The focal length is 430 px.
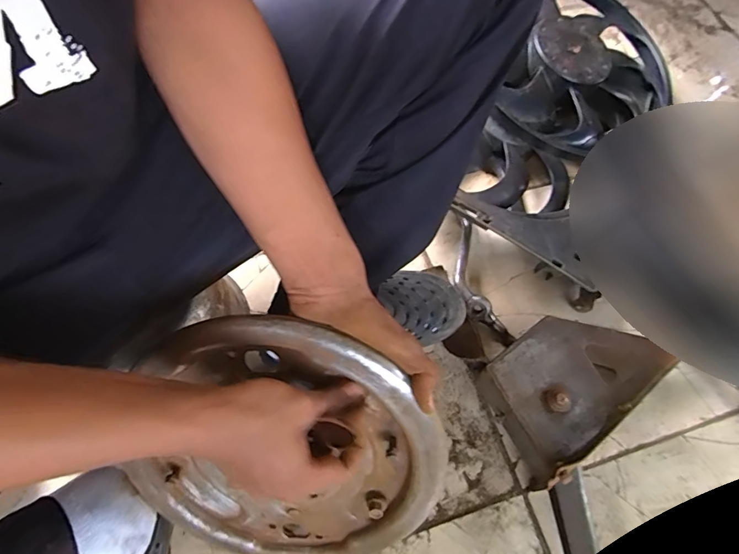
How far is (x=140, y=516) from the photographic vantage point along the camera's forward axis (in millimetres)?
418

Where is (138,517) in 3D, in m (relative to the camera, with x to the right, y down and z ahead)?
(-0.223, 0.232, 0.415)

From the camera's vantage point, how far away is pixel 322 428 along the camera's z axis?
33.9cm

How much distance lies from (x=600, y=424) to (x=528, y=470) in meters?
0.105

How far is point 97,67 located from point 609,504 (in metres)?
0.621

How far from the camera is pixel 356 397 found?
351mm

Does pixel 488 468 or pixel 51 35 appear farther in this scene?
pixel 488 468

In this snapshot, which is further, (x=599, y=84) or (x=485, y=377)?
(x=599, y=84)

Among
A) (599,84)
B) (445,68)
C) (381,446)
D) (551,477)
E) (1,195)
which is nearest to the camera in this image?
(1,195)

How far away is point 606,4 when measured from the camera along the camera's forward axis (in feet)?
2.446

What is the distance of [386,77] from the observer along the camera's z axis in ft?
1.098

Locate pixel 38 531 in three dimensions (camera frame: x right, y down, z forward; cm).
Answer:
(-26.7, 20.5, 34.7)

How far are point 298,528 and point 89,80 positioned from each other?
1.442 ft

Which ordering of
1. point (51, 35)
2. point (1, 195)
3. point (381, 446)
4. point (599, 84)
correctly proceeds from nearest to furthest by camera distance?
point (51, 35)
point (1, 195)
point (381, 446)
point (599, 84)

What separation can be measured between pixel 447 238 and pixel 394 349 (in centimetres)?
35.1

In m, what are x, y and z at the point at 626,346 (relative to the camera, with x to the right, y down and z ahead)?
(0.302, 0.082, 0.505)

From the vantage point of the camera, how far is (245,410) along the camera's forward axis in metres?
0.288

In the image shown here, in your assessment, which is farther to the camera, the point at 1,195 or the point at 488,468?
the point at 488,468

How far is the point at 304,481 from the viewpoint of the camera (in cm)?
30.8

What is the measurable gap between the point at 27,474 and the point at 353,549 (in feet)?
1.042

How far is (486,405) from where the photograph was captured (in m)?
0.552

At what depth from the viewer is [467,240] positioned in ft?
2.089

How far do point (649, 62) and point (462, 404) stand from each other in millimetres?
667
